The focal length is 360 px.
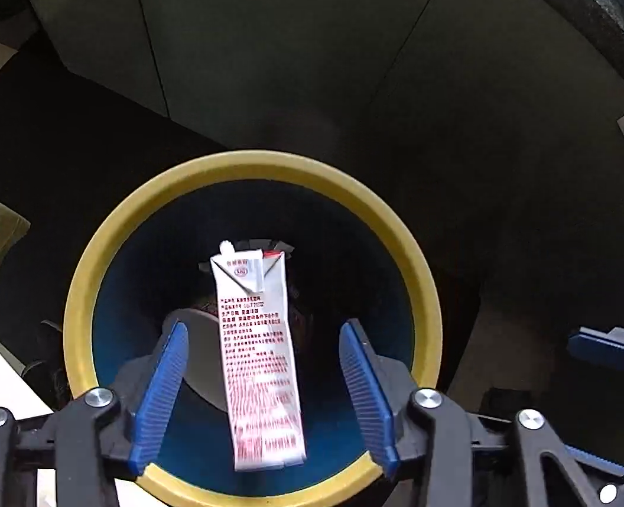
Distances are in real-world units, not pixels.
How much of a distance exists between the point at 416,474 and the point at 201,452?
0.202 m

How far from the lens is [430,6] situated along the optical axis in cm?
28.5

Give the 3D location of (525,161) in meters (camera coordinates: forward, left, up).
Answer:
(0.409, -0.284, 0.115)

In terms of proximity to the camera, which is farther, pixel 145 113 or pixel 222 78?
pixel 145 113

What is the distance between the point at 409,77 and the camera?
1.274 ft

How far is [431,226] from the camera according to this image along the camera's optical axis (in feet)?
2.265

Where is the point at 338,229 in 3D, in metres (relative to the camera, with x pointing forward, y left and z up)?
(0.250, -0.018, 0.016)

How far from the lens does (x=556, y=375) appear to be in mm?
962

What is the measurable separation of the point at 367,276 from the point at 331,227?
0.043 m

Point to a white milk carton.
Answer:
(260, 355)

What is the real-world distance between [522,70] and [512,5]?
7.7cm

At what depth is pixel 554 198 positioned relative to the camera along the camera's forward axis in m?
0.436

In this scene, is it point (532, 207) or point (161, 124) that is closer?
point (532, 207)

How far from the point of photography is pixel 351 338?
4.37 inches

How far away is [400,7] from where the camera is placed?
0.302 metres

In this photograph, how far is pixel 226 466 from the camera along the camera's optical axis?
0.213 metres

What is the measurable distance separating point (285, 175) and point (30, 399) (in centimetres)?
20.4

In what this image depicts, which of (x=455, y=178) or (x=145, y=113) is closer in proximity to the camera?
(x=455, y=178)
